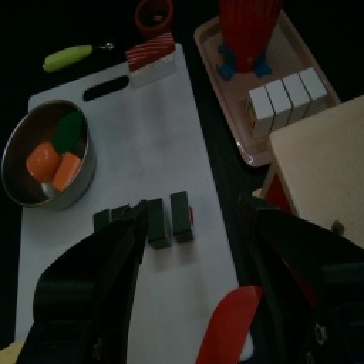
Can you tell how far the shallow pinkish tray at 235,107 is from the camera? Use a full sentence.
The camera is separated from the shallow pinkish tray at 235,107 by 33.6cm.
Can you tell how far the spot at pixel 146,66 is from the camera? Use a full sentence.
The camera is separated from the spot at pixel 146,66 by 35.6cm.
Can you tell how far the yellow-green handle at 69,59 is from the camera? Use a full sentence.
The camera is separated from the yellow-green handle at 69,59 by 40.9cm.
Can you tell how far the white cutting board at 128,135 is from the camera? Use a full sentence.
The camera is separated from the white cutting board at 128,135 by 34.8cm.
